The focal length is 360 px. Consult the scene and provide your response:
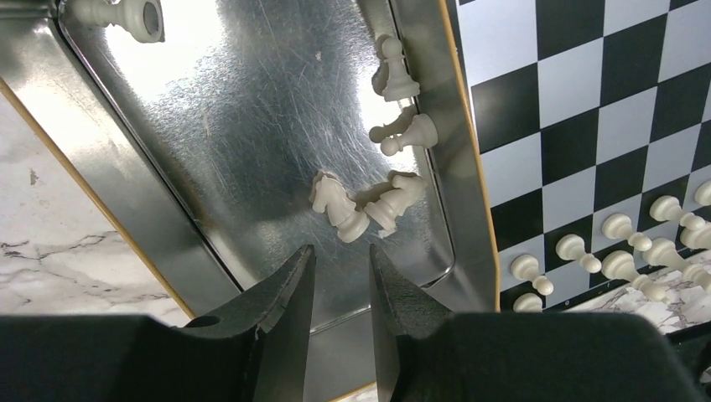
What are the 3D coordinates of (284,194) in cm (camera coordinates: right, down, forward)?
(-3.4, -0.5, 16.9)

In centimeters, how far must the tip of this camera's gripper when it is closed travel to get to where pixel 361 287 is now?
6.5

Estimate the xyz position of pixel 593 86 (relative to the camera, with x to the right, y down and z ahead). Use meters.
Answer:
(0.108, -0.055, 0.165)

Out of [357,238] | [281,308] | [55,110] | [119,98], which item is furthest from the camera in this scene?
[357,238]

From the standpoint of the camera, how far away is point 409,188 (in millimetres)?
176

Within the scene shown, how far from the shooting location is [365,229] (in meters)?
0.19

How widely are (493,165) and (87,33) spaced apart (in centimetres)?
17.0

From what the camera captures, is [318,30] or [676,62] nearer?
[318,30]

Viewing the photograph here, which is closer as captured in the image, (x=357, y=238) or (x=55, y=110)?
(x=55, y=110)

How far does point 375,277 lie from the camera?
105 mm

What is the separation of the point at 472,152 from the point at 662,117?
13.0 cm

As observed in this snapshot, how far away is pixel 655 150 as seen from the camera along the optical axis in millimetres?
193

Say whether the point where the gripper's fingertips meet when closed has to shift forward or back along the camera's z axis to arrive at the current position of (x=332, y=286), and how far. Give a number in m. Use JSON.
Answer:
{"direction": "forward", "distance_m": 0.052}

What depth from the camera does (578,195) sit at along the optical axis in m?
0.20

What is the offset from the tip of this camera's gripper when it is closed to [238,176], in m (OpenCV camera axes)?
(-0.046, -0.032, 0.011)

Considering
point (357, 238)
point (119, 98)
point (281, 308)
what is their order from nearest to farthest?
point (281, 308) → point (119, 98) → point (357, 238)

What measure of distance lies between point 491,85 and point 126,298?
0.20m

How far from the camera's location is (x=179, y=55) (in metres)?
0.13

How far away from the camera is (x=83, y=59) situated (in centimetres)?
12.7

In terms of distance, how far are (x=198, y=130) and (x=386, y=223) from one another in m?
0.09

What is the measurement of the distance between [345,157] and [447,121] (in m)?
0.05

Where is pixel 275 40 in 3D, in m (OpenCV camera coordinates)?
(-0.032, -0.063, 0.139)

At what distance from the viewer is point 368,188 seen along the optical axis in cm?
17.8

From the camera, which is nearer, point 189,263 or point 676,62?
point 189,263

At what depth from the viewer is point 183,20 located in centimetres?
12.9

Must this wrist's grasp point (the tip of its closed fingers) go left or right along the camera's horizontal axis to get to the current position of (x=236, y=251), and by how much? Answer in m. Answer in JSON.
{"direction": "left", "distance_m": 0.052}
